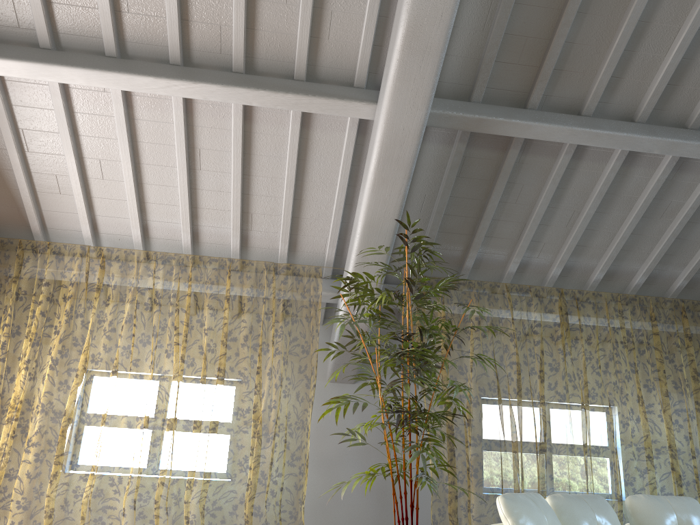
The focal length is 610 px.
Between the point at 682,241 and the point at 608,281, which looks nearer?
the point at 682,241

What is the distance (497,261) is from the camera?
224 inches

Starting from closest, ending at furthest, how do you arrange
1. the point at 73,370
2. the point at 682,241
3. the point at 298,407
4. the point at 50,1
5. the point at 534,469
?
the point at 50,1
the point at 682,241
the point at 534,469
the point at 298,407
the point at 73,370

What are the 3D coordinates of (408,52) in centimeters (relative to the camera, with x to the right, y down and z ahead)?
(35, -125, 359)

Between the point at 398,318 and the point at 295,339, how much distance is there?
20.8 feet

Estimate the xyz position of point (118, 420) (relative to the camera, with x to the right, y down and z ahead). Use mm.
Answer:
(-4788, 3275, 12544)

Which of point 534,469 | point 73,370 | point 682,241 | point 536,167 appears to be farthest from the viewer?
point 73,370

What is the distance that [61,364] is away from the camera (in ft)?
42.5

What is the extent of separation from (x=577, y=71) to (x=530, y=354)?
7200 mm

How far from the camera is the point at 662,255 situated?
5567mm

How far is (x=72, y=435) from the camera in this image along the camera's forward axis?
39.5 ft

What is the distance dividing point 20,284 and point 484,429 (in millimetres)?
10671

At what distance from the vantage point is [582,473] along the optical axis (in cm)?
980

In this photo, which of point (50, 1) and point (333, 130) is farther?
point (333, 130)

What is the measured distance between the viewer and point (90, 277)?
13.4 m

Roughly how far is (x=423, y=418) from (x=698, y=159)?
3098 mm

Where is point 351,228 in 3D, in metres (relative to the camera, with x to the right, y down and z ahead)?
(0.02, -0.30, 5.37)

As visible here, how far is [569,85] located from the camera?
440 centimetres

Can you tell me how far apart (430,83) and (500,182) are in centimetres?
148

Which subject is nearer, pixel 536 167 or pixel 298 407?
pixel 536 167

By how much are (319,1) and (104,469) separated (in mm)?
11185

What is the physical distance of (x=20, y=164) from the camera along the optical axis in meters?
4.75

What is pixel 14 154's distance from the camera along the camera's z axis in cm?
468
